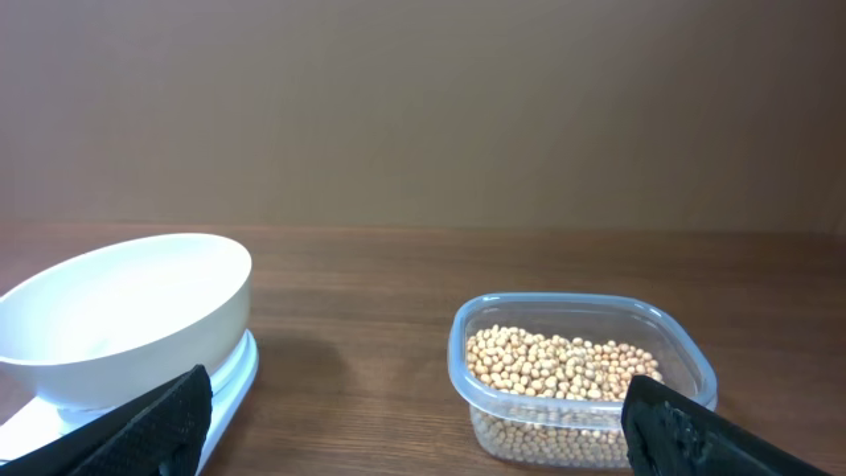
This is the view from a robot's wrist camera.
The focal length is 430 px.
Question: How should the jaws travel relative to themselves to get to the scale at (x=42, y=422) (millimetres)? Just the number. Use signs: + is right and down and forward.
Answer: [-265, 171, 144]

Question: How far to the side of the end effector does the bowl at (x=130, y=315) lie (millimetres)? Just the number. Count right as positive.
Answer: -247

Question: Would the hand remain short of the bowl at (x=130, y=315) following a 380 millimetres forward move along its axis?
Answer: No

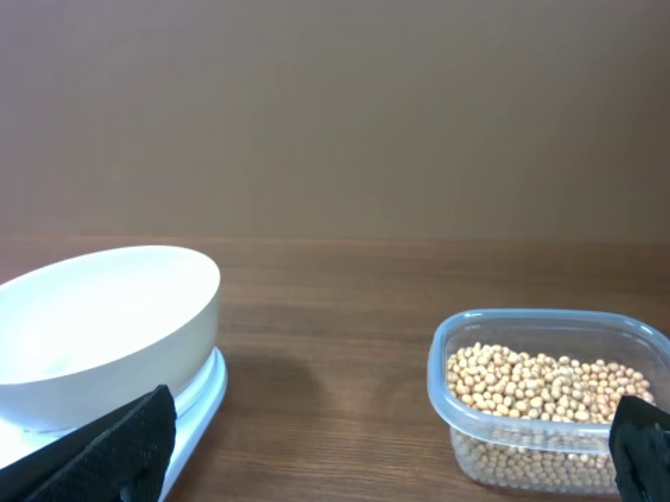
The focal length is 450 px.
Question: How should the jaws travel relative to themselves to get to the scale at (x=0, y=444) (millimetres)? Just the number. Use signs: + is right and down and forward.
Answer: [-265, 172, 146]

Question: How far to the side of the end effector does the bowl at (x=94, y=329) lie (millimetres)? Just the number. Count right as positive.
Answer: -245

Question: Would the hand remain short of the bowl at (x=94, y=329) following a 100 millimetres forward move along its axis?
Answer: Yes

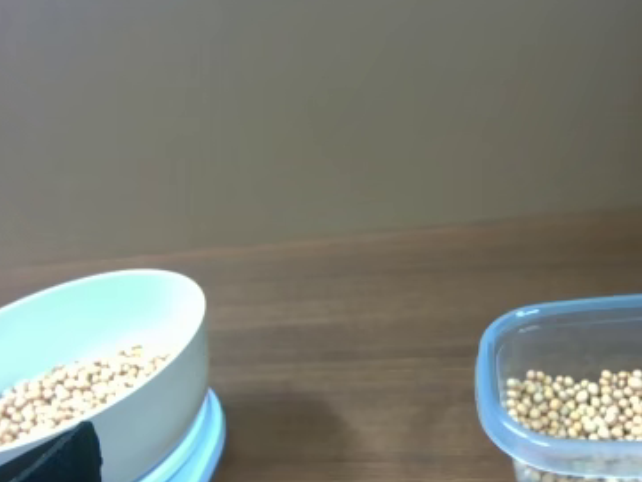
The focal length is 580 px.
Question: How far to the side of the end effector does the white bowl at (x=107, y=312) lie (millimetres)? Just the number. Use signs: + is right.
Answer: -188

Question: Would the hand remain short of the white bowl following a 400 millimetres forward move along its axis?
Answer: No

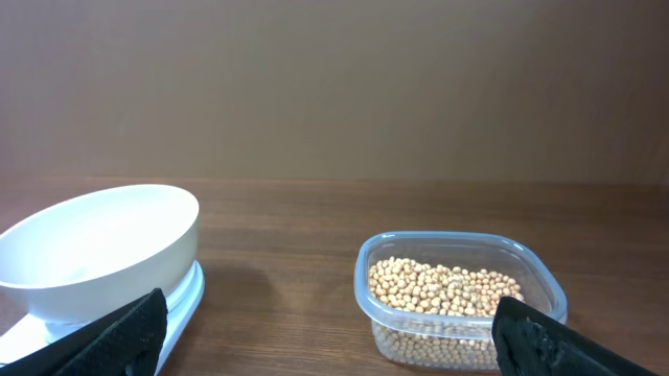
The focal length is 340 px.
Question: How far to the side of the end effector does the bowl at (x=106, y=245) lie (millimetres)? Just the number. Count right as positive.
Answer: -245

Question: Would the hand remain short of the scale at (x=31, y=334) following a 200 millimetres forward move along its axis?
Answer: No

